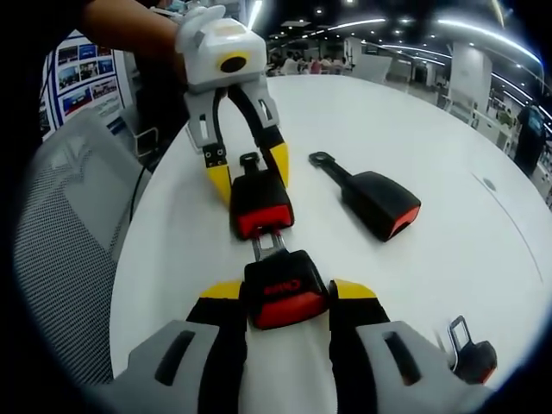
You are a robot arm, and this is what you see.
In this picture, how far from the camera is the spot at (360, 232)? 15.5 centimetres
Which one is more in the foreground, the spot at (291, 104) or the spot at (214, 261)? the spot at (214, 261)
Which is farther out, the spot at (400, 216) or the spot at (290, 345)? the spot at (400, 216)
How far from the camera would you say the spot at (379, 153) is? 25.8 centimetres
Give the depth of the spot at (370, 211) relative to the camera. 14.7 centimetres
